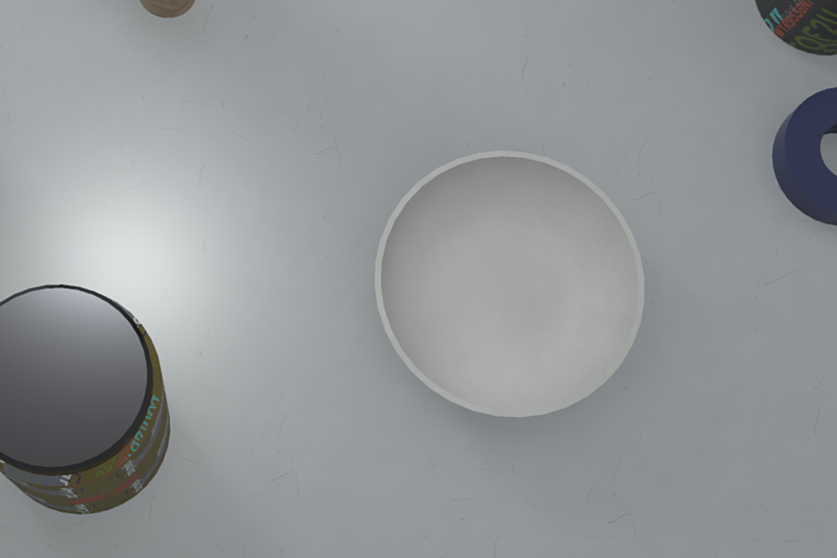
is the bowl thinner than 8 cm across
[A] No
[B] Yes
A
